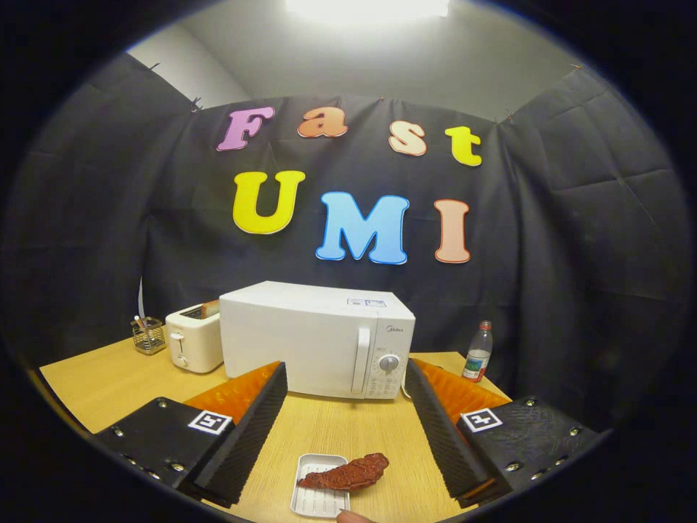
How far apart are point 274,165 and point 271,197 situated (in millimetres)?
177

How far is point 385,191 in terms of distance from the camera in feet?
2.93

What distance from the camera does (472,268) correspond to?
0.86 metres

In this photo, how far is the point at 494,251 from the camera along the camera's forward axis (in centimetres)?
84.7

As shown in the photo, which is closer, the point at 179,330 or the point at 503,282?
the point at 179,330

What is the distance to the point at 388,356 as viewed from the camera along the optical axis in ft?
1.33

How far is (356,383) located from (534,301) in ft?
2.34

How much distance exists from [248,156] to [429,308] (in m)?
1.04

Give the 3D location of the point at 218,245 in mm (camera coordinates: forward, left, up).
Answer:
(848, 519, 80)

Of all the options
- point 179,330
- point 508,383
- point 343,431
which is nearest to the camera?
point 343,431

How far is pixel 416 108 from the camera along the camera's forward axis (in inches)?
37.23

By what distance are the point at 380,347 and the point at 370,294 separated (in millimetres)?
226

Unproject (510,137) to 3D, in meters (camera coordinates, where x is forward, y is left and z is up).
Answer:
(0.846, -0.827, 0.745)

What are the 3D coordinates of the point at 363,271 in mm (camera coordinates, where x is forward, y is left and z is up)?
(860, -54, -40)

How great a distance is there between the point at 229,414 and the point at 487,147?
135.5cm

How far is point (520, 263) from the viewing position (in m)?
0.78

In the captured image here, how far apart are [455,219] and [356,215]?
0.40 metres

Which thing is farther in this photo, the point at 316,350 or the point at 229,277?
the point at 229,277

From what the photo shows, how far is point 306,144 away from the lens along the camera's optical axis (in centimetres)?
90.6

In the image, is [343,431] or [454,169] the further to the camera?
[454,169]

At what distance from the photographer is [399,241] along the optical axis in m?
0.87

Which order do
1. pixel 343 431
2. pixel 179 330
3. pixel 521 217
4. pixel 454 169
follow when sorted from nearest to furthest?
pixel 343 431 < pixel 179 330 < pixel 521 217 < pixel 454 169

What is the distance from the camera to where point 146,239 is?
2.558 feet
